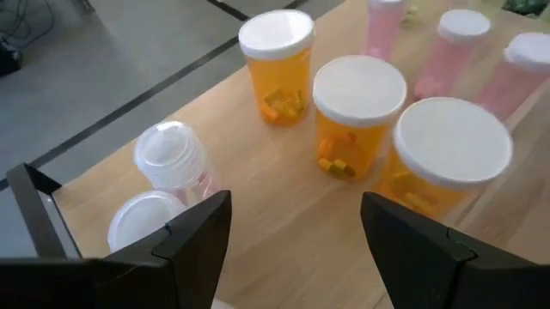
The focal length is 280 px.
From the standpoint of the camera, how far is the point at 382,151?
19.4 centimetres

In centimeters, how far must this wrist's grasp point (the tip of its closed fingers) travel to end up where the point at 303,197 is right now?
7.1

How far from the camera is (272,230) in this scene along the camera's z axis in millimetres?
170

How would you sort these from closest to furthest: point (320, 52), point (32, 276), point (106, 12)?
point (32, 276)
point (320, 52)
point (106, 12)

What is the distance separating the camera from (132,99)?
5.455 ft

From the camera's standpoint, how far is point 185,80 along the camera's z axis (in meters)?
1.721

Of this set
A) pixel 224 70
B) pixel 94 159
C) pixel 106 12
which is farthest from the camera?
pixel 106 12

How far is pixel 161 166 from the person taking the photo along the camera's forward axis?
0.131 metres

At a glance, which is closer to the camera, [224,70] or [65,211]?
[65,211]

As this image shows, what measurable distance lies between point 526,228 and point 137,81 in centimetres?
194.0

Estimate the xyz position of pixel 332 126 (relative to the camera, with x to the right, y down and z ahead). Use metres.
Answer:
(0.028, -0.015, 0.141)

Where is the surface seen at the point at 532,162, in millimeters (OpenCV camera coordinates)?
(312, 7, 336)

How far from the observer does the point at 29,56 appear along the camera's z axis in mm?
2019

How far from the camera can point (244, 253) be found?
0.540 ft

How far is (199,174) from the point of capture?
5.49 inches

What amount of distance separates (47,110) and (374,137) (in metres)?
2.140

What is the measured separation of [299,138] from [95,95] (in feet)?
6.345

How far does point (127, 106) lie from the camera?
163.8cm

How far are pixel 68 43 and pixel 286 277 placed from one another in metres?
2.638

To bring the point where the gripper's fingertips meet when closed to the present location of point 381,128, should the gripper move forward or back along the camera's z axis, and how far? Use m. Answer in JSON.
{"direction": "forward", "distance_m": 0.024}

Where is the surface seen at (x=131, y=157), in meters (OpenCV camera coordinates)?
(-0.107, 0.000, 0.205)

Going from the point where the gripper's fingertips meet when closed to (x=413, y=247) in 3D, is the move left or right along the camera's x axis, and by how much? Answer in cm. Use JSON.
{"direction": "right", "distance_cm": 2.6}

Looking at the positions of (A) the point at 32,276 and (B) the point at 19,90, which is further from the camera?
(B) the point at 19,90

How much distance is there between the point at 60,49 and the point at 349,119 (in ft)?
8.610

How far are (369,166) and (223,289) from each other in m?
0.114

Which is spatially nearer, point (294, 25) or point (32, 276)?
point (32, 276)

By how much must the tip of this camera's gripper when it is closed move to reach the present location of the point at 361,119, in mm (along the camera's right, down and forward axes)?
(28, -36, 18)
